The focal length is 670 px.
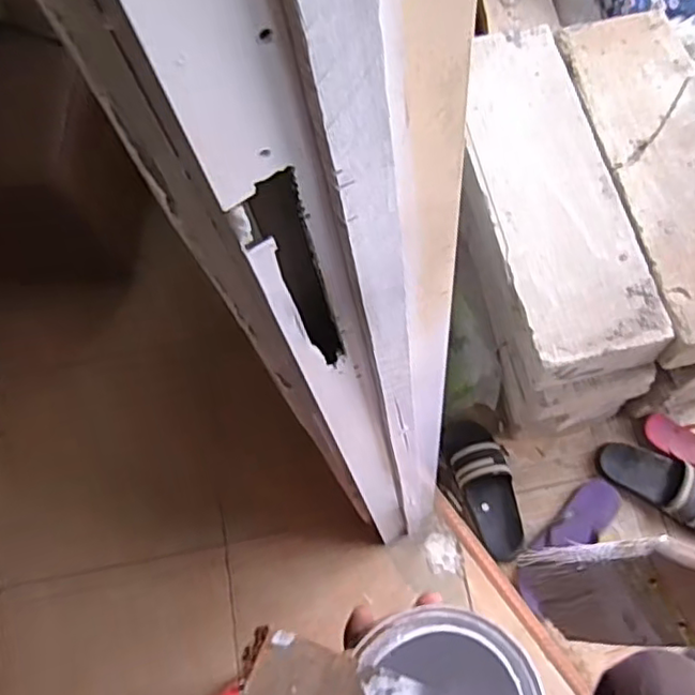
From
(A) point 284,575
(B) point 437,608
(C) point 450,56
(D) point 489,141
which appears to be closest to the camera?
(C) point 450,56

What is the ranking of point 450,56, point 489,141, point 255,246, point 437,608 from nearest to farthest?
point 450,56
point 255,246
point 437,608
point 489,141

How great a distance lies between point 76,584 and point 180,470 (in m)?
0.257

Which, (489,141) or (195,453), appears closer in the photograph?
(489,141)

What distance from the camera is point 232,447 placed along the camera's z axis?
1.240 meters

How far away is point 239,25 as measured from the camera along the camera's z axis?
178 mm

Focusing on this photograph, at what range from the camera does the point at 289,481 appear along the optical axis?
3.926 ft

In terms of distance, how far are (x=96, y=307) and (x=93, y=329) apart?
0.138 ft

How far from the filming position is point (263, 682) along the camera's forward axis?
0.247 meters

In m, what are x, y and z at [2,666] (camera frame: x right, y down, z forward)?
(-0.581, 0.554, 1.203)

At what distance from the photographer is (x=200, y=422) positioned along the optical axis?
127.7cm

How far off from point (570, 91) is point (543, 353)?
1.521ft

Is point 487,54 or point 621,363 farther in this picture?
point 487,54

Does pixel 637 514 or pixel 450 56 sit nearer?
pixel 450 56

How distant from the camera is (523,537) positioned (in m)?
1.191

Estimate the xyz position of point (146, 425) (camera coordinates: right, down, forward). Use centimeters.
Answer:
(-36.6, 15.4, 130.7)

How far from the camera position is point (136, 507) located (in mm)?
1261

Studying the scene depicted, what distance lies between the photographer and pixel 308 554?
3.833 feet

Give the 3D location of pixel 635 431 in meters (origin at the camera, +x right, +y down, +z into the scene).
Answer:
(0.563, 0.166, 1.236)

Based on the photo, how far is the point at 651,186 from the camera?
0.994 m

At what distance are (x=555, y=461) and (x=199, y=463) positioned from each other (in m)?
0.665

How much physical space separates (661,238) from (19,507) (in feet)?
3.935

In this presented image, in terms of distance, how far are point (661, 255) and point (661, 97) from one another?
298 mm
